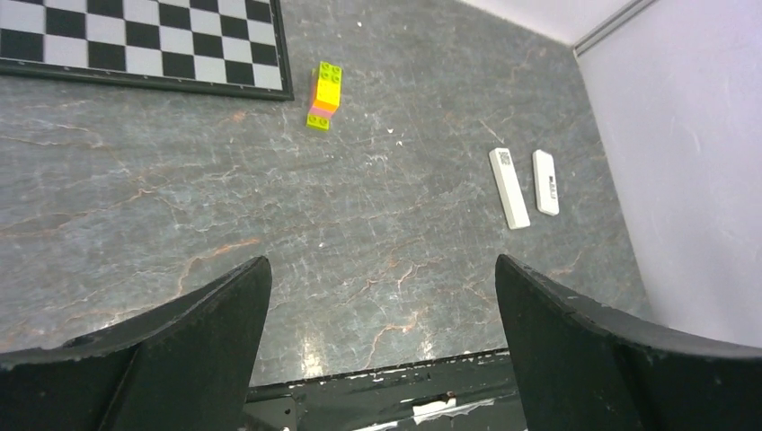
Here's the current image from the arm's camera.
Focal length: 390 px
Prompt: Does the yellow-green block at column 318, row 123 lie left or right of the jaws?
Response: left

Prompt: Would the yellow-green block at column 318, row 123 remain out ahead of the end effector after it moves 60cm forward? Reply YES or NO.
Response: NO

